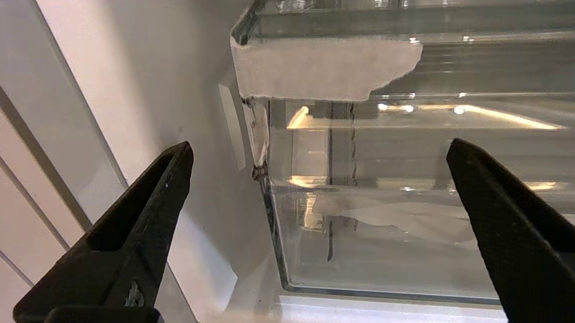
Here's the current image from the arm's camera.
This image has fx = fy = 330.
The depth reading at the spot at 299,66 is 10.0 centimetres.
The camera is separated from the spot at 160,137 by 11.8 centimetres.
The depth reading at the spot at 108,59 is 9.9 centimetres.
